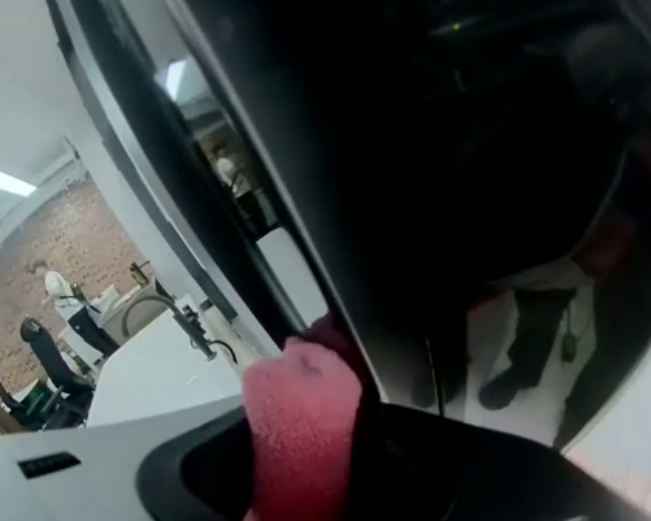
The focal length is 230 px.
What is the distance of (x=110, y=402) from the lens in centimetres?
74.4

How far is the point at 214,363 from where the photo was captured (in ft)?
2.123

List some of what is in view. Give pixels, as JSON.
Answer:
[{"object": "cloth", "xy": [299, 448]}]

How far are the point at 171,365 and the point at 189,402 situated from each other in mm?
266

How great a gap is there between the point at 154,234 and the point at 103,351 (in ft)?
5.942

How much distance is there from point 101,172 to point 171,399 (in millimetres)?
2108

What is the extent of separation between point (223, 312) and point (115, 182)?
1.653m

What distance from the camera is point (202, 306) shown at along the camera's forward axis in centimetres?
231.6

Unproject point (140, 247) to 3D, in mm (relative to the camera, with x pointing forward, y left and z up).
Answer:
(1921, 1825, 151)

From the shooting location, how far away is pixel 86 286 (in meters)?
2.263

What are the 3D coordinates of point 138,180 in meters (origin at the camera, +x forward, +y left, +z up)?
(1.199, 1.178, 0.531)

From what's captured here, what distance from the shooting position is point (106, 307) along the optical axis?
7.521 feet

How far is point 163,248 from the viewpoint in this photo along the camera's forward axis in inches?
80.04

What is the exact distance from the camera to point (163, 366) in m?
1.133

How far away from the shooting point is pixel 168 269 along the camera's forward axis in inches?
82.66
